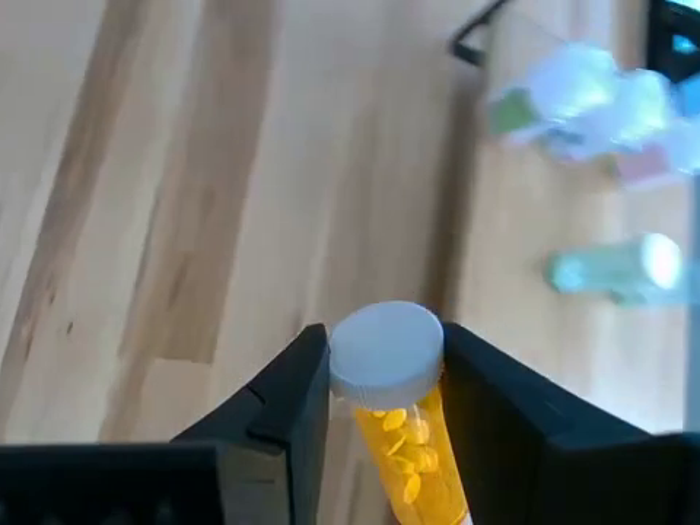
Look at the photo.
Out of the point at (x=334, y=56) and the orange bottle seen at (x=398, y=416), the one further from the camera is the point at (x=334, y=56).
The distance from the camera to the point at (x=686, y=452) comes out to 0.04m.
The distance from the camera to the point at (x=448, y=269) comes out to 0.31m.
